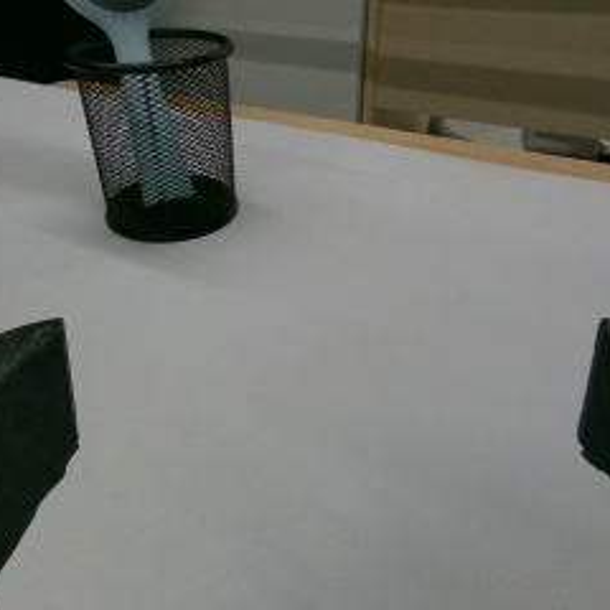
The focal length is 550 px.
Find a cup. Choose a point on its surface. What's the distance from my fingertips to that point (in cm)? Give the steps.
Where the fingertips would meet: pixel (319, 336), depth ≈ 11.2 cm
Cup: pixel (163, 135), depth ≈ 28.6 cm
Ahead = object depth − fingertip depth = 28.6 − 11.2 = 17.4 cm
Right of the fingertips ≈ -6.7 cm
Down from the fingertips ≈ -9.4 cm
Straight-line distance = √(ahead² + right² + down²) = √(17.4² + (-6.7)² + (-9.4)²) = 20.9 cm
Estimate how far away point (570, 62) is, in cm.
122.4
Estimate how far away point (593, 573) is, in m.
0.157
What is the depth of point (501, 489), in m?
0.180
